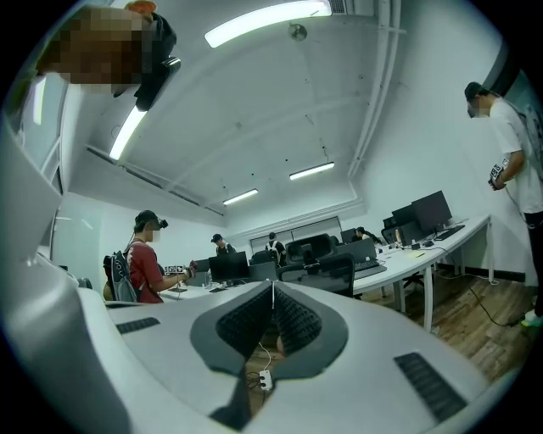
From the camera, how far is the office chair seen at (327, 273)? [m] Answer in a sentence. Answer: In this image, the depth of the office chair seen at (327, 273) is roughly 0.74 meters.
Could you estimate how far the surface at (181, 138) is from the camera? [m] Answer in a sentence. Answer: In this image, the depth of the surface at (181, 138) is roughly 2.16 meters.
